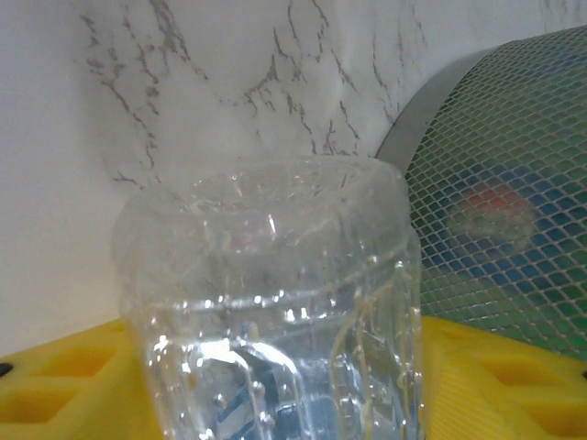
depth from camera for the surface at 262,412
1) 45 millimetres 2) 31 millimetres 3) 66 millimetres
3
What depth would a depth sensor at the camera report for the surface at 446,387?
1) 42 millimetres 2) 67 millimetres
2
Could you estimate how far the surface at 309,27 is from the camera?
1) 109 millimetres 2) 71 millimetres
1
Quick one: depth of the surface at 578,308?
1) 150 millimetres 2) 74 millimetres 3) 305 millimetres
2
